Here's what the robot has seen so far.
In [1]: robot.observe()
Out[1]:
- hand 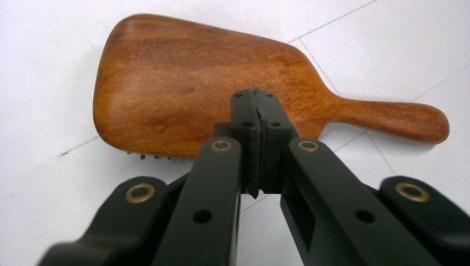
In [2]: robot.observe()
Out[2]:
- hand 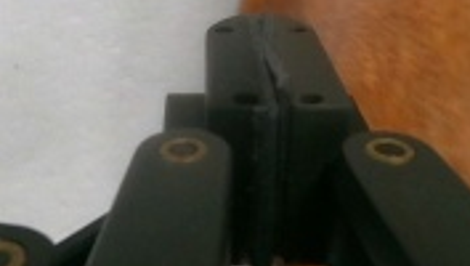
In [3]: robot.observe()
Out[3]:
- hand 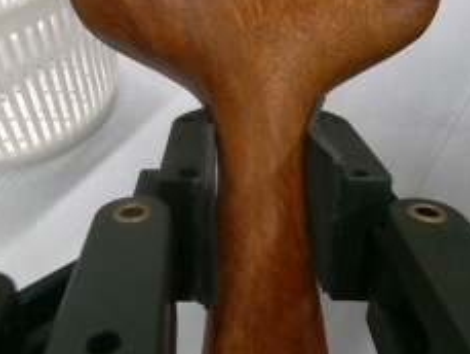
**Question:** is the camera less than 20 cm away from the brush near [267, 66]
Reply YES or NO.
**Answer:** YES

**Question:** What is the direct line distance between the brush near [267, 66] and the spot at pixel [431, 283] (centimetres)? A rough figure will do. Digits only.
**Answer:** 6

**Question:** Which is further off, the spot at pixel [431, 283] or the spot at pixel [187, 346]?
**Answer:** spot at pixel [187, 346]

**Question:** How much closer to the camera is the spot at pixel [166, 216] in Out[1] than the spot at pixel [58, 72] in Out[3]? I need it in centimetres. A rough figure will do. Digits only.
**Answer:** 16

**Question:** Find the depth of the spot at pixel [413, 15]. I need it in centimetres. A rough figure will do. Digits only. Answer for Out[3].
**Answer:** 11

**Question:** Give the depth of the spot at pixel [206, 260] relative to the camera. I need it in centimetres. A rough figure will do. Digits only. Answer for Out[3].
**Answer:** 9

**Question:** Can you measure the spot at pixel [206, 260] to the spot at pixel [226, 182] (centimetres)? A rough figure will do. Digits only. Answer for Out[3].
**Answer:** 2

